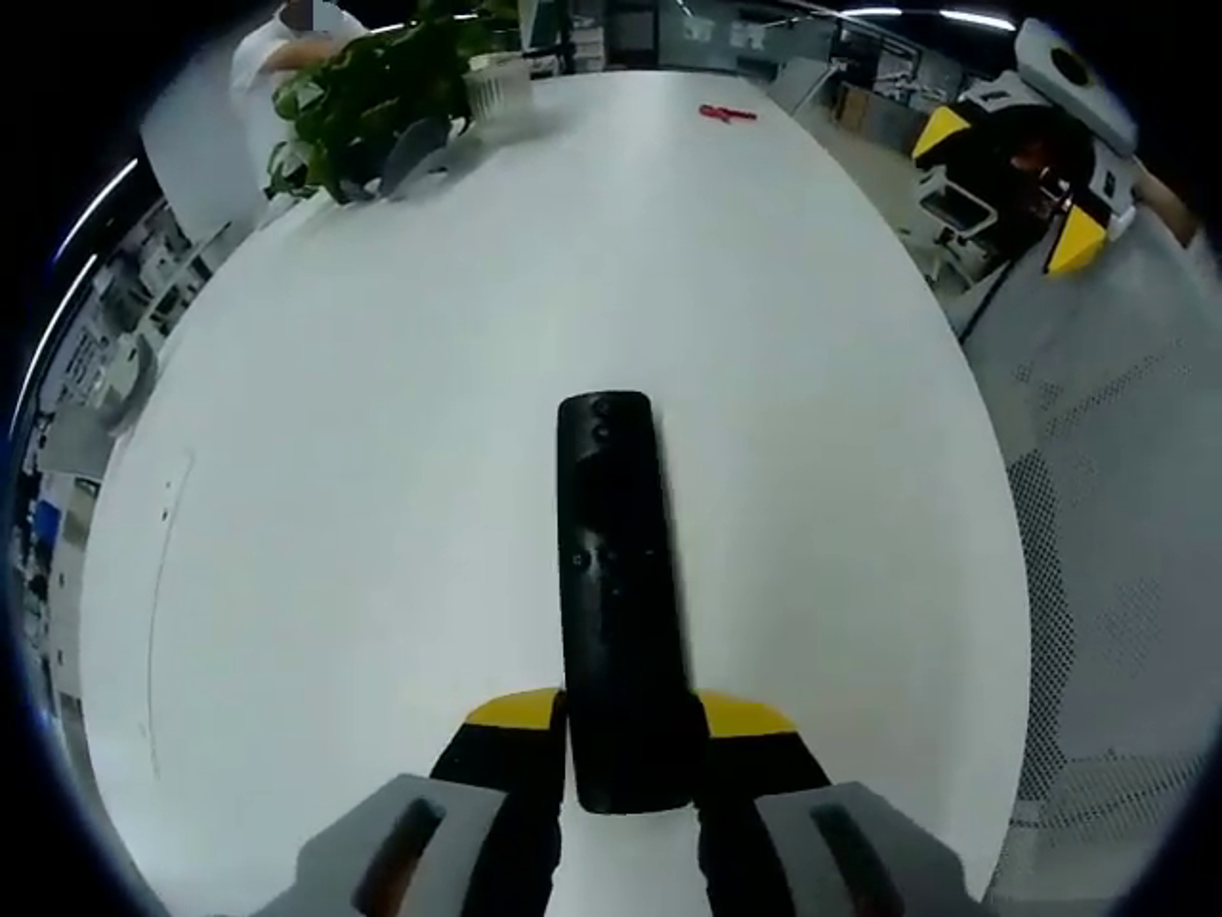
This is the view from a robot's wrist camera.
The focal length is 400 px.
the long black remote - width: 3.5 cm.
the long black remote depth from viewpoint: 10.5 cm.
